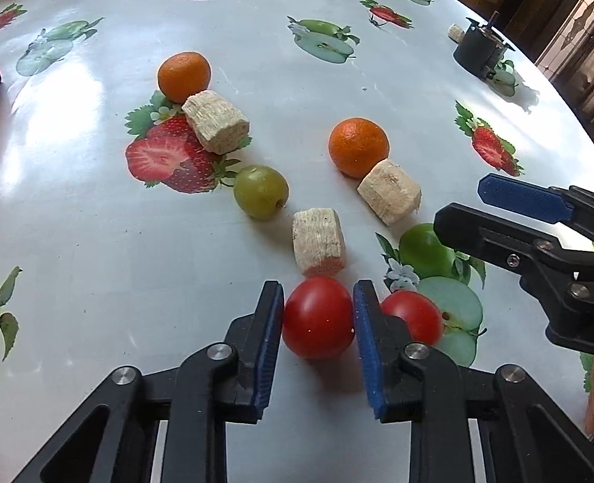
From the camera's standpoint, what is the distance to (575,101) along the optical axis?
201.9 centimetres

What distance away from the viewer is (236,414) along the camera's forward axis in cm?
7.1

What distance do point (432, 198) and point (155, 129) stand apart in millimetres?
183

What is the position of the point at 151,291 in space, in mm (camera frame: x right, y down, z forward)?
(-65, 23, 134)

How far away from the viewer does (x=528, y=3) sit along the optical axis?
86.4 cm

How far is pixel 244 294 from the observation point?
0.473 feet

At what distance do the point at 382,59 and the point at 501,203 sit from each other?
20.0cm

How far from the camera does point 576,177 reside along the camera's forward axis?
0.907 feet

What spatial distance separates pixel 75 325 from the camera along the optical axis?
117 mm

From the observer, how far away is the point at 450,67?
31.7 centimetres

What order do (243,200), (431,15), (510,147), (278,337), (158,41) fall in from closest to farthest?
(278,337) → (243,200) → (158,41) → (510,147) → (431,15)

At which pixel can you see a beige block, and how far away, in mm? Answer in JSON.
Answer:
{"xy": [318, 241], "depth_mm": 140}

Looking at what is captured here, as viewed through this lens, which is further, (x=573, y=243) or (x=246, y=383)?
(x=573, y=243)

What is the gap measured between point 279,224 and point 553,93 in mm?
418

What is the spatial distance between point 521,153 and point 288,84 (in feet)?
0.809

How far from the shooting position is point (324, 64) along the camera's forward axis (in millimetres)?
245

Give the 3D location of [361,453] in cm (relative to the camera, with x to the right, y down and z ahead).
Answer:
(2.7, 9.6, 12.0)

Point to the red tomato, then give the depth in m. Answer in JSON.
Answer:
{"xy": [318, 316], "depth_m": 0.119}

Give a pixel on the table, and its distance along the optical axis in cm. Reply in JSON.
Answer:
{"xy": [385, 20], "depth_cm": 34.0}

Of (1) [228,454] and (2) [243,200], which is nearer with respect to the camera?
(1) [228,454]

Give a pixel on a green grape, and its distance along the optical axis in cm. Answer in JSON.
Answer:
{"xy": [260, 193], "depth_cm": 14.8}
